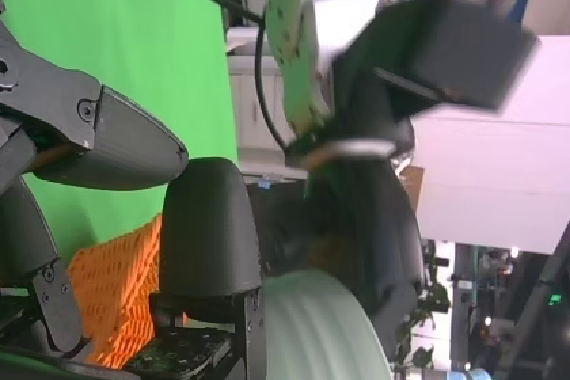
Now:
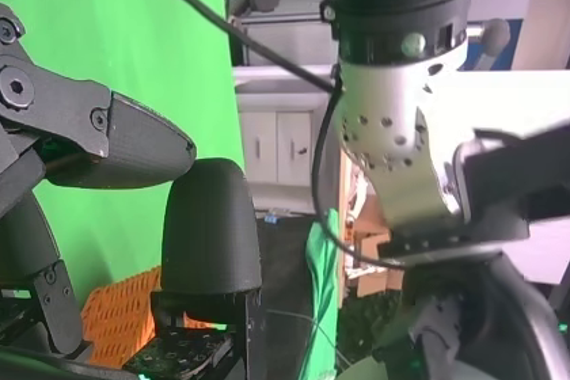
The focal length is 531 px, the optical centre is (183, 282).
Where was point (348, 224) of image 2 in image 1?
hidden
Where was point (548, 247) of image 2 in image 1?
[544, 218]
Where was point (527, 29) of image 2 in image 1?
out of view
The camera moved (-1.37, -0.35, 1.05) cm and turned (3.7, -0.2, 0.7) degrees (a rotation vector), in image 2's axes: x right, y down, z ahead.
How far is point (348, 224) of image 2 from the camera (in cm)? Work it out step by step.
Match in image 1: hidden, so can't triangulate
Depth by eye: about 229.0 cm
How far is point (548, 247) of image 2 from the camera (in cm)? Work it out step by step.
Match in image 1: (544, 218)
Lens distortion: too large to triangulate
Depth by eye: about 257.0 cm
